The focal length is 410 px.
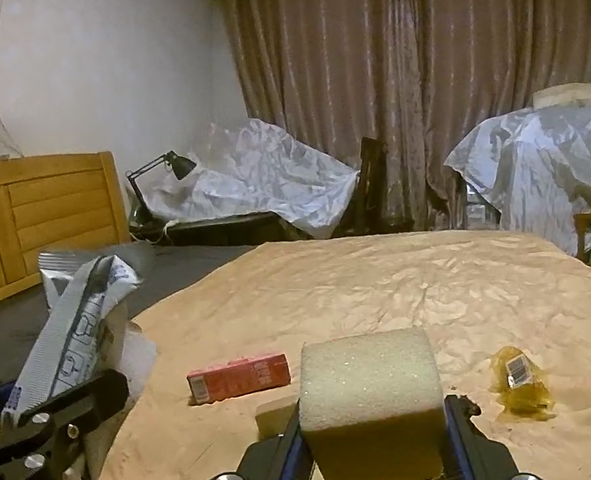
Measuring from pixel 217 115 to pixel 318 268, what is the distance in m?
2.28

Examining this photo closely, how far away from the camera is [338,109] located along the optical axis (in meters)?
2.73

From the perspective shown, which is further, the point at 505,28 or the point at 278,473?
the point at 505,28

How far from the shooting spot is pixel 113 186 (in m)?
1.99

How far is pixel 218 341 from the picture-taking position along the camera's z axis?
0.70 m

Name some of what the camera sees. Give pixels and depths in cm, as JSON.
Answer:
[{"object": "bed", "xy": [509, 316], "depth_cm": 61.7}, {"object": "foam block", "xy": [371, 410], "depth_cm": 9.0}]

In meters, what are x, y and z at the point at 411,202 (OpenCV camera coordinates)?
(0.760, -0.257, 2.605)

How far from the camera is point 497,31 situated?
2264 millimetres

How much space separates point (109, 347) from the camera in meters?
0.14

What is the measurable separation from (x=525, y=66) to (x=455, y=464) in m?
2.91

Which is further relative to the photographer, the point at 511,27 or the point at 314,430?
the point at 511,27

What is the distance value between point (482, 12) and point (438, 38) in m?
0.39

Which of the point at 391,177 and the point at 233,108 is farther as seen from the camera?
the point at 233,108

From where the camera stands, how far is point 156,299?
1060mm

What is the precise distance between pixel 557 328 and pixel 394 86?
7.563ft

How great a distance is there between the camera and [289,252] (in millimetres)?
1447

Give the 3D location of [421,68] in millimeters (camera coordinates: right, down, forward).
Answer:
(778, -1176, 2461)

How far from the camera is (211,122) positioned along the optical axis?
2.96 metres
